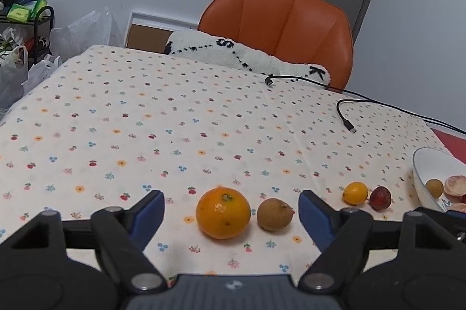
(1) Where would you grab the white plate located at (x=432, y=164), its right or left side, to pull it out toward the nearest side edge of the image?
Solution: right
(2) To push the small red fruit located at (x=379, y=201) toward the small brown fruit located at (x=274, y=213), which side of the small red fruit located at (x=379, y=201) does my hand go on, right or left, from the camera's view?
Solution: right
(3) Suppose this picture is shown in an ordinary, unmirrored preview. Does the small red fruit located at (x=379, y=201) appear on the left or right side of the orange located at (x=224, y=213)?
Solution: right
(4) Splitting the image down the middle and listing items per half, on which half's list, right or left, does the white plate located at (x=432, y=164) not appear?
Solution: left
